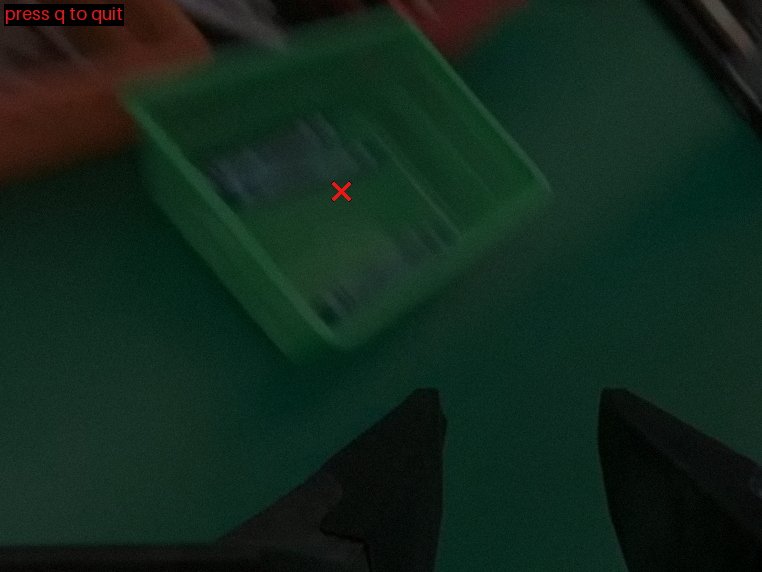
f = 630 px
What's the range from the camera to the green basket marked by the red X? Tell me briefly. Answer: 30.6 cm or so.
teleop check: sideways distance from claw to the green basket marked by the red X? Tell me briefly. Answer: Estimate: 7.0 cm left.
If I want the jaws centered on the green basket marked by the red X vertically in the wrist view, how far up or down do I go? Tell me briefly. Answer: 0.7 cm up.
